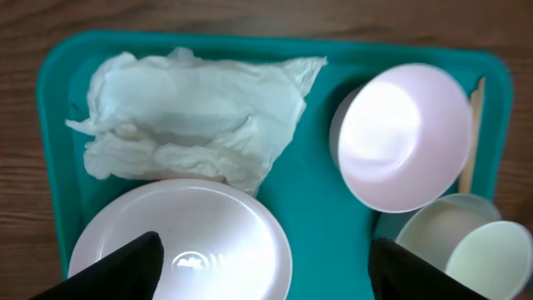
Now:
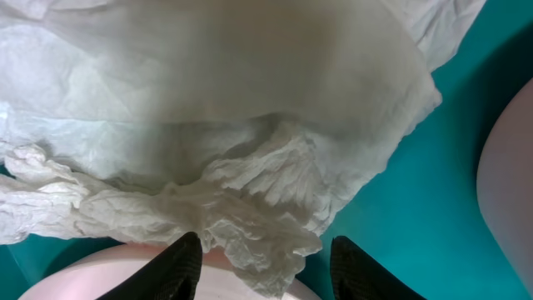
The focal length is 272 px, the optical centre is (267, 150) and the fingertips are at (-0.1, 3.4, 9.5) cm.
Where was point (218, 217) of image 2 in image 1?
[221, 157]
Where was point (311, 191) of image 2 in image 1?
[261, 151]
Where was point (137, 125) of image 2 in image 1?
[183, 115]
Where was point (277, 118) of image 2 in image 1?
[245, 115]
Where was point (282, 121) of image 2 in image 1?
[248, 116]
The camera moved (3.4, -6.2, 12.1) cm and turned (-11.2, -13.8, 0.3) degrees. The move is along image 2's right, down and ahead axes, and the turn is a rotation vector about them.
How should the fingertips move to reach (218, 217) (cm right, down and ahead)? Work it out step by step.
Match in image 1: (221, 157)
Lens distortion: small
With the camera's turn undone = (221, 157) rotated by (11.2, 13.8, -0.3) degrees = (287, 103)
Disparity in y = 103 − 217 = -114 px
Pixels from centre = 103 − 150 = -47 px
Depth = (focal length × move down − pixels from centre × move ahead) / disparity = (272 × (-6.2) − (-47) × 12.1) / (-114) = (-1686.4 − (-568.7)) / (-114) = -1117.7 / (-114) = 9.8 cm
Right of the camera = (x − centre x) × depth / focal length = (218 − 267) × 9.8 / 272 = -1.8 cm
Down from the camera = (y − centre y) × depth / focal length = (217 − 150) × 9.8 / 272 = 2.4 cm
Offset = (right, down, depth) − fingertips = (-1.8, 2.4, 9.8) − (-0.1, 3.4, 9.5) = (-1.7, -1.0, 0.3) cm
If I closed now, would that point be between the fingertips? maybe
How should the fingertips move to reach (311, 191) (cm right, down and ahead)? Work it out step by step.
Match in image 1: (261, 151)
Lens distortion: small
With the camera's turn undone = (261, 151) rotated by (11.2, 13.8, -0.3) degrees = (328, 96)
Disparity in y = 96 − 191 = -95 px
Pixels from centre = 96 − 150 = -54 px
Depth = (focal length × move down − pixels from centre × move ahead) / disparity = (272 × (-6.2) − (-54) × 12.1) / (-95) = (-1686.4 − (-653.4)) / (-95) = -1033 / (-95) = 10.9 cm
Right of the camera = (x − centre x) × depth / focal length = (311 − 267) × 10.9 / 272 = 1.8 cm
Down from the camera = (y − centre y) × depth / focal length = (191 − 150) × 10.9 / 272 = 1.6 cm
Offset = (right, down, depth) − fingertips = (1.8, 1.6, 10.9) − (-0.1, 3.4, 9.5) = (1.9, -1.8, 1.4) cm
If I closed now, would that point be between the fingertips? no
